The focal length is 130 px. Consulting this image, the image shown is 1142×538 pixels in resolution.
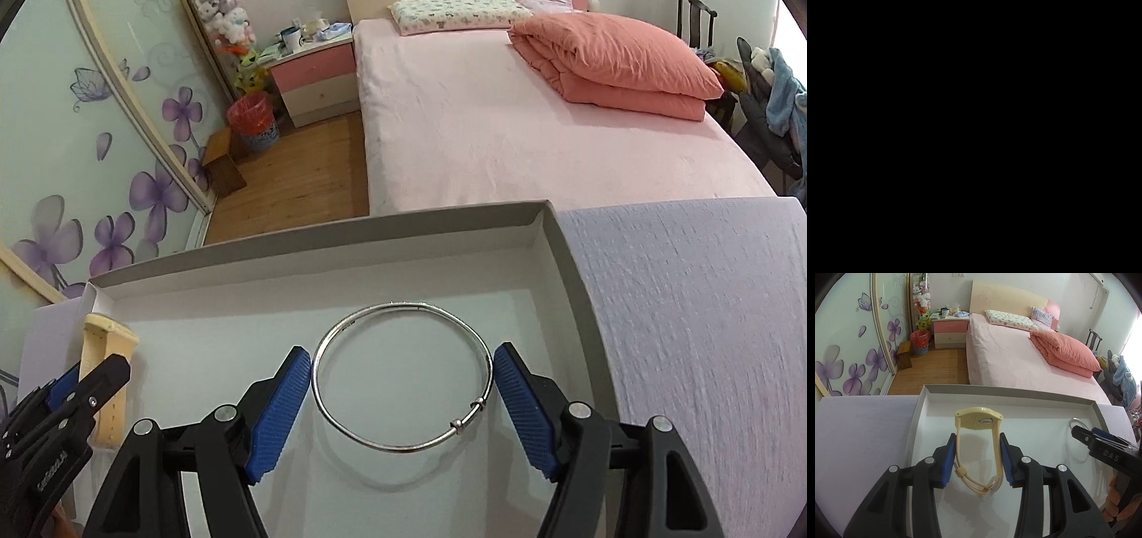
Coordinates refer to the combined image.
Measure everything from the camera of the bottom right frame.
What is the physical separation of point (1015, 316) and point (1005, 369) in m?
1.16

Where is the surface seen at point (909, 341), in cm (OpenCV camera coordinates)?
(-86.7, -82.2, 127.0)

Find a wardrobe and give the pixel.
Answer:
(845, 354)

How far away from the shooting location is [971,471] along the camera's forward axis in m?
0.12

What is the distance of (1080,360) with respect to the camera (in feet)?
2.54

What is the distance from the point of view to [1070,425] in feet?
0.57

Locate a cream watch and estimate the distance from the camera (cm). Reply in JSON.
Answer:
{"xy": [979, 419], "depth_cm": 11.9}

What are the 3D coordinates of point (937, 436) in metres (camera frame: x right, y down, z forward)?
(-0.049, 0.037, 0.142)

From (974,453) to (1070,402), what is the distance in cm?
19.0

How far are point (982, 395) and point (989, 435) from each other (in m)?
0.05

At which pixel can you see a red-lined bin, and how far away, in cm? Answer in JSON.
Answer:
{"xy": [920, 341], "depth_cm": 130.5}

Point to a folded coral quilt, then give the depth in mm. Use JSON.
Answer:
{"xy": [1064, 352], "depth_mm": 756}

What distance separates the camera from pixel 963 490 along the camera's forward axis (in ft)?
0.36

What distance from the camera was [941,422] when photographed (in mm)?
153

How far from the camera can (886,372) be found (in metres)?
1.04

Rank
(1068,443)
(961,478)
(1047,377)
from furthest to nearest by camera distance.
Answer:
1. (1047,377)
2. (1068,443)
3. (961,478)

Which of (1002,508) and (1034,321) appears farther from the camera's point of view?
(1034,321)

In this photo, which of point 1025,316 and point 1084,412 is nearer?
point 1084,412

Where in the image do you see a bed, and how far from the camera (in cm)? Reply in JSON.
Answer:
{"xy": [1019, 358], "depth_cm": 85.9}

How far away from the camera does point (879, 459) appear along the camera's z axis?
0.363 ft

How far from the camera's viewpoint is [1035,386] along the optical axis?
0.70m

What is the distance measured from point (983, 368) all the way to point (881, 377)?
101.1 centimetres
